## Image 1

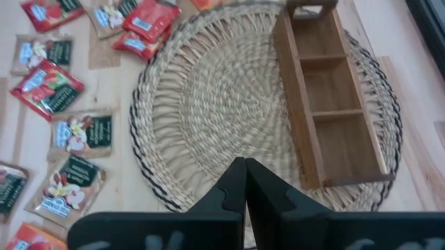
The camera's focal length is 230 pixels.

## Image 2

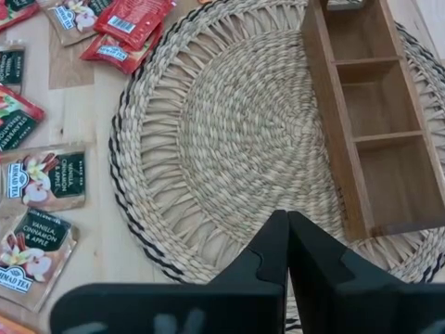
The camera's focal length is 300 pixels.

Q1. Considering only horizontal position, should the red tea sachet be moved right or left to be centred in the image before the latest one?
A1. right

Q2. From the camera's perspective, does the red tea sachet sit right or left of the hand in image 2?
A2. left

